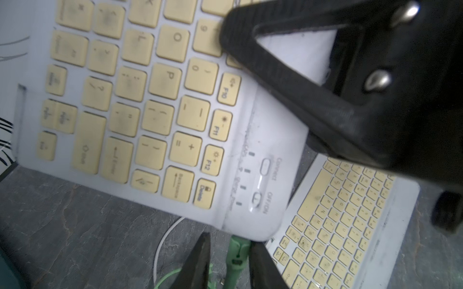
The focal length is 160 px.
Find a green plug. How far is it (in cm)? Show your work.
Pixel: (236, 260)
Edges: (225, 261), (246, 265)
Size in the image = sqrt((246 - 225)**2 + (265 - 261)**2) = 21 px
Actual size ~ 1.0 cm
Depth = focal length * actual size / size in the image = 160 * 1.0 / 21 = 7.6 cm
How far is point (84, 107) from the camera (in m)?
0.082
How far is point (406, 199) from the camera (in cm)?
24.9
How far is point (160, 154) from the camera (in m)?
0.081
